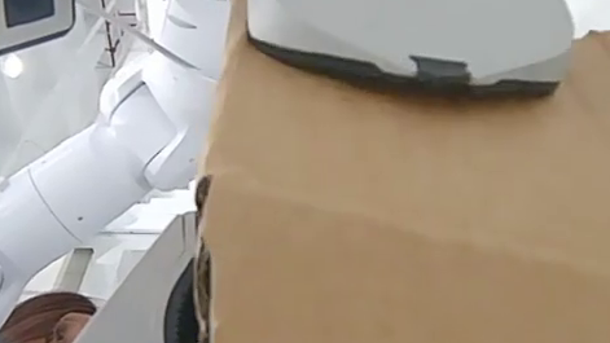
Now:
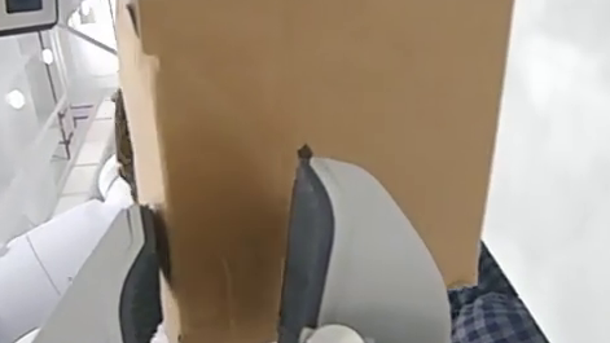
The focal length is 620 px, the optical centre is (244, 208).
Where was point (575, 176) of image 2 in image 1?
out of view
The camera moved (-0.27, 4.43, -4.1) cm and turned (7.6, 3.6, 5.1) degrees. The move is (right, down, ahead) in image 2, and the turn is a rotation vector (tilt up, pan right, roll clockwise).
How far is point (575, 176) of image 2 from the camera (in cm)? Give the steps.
In image 1: out of view, so can't triangulate
Depth by eye ≈ 33.7 cm
